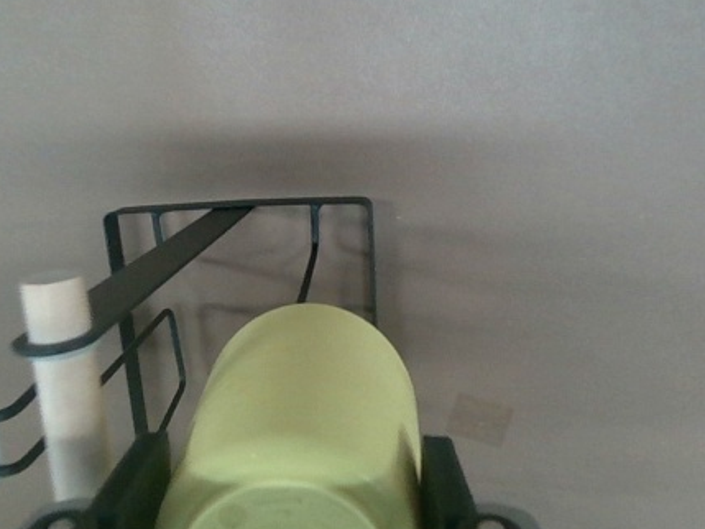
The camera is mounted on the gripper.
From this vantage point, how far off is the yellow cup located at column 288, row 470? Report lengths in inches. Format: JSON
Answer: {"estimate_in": 5}
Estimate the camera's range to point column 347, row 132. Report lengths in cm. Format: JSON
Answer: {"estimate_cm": 30}
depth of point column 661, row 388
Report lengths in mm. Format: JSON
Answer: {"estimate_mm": 319}
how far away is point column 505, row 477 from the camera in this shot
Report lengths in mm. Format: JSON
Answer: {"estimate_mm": 338}
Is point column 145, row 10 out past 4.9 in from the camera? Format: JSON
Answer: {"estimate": true}
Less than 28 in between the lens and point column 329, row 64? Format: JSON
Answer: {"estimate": true}
